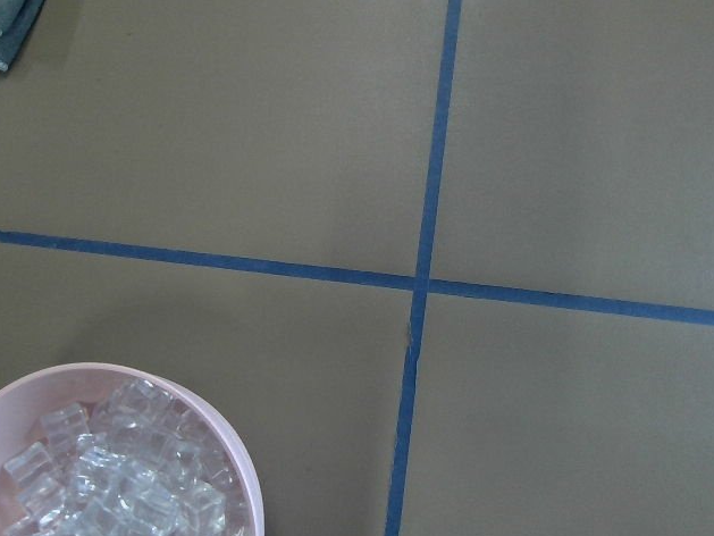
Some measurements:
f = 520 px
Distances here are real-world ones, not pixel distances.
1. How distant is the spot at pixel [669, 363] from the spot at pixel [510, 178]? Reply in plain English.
The 3D distance between the spot at pixel [510, 178] and the spot at pixel [669, 363] comes to 0.167 m.
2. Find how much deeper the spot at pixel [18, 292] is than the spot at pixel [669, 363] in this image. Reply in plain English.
The distance from the camera to the spot at pixel [18, 292] minus the distance to the spot at pixel [669, 363] comes out to 0.060 m.
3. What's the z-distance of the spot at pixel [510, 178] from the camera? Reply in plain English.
The spot at pixel [510, 178] has a depth from the camera of 0.384 m.
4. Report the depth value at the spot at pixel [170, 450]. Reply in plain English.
Seen from the camera, the spot at pixel [170, 450] lies at a depth of 0.329 m.
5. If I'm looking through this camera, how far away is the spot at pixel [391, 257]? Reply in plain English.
Looking through the camera, the spot at pixel [391, 257] is about 0.386 m away.
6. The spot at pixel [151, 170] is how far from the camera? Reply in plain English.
The estimated depth of the spot at pixel [151, 170] from the camera is 0.417 m.
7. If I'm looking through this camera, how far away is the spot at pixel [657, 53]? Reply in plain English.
The camera sees the spot at pixel [657, 53] at a depth of 0.385 m.
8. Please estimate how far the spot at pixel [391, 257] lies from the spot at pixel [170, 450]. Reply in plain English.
The real-world distance between the spot at pixel [391, 257] and the spot at pixel [170, 450] is approximately 0.196 m.
